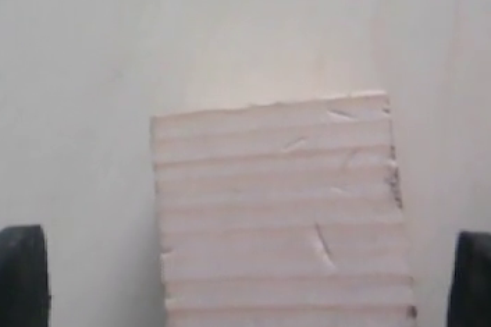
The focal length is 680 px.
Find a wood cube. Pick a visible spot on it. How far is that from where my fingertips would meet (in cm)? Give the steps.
Where the fingertips would meet: at (258, 279), depth ≈ 12.0 cm
Wood cube: at (277, 196), depth ≈ 13.7 cm
Ahead = object depth - fingertip depth = 13.7 - 12.0 = 1.7 cm
Right of the fingertips ≈ 0.4 cm
Down from the fingertips ≈ -1.2 cm
Distance = √(ahead² + right² + down²) = √(1.7² + 0.4² + (-1.2)²) = 2.1 cm
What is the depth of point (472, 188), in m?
0.181
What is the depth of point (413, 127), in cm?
18.4
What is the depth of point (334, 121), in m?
0.137
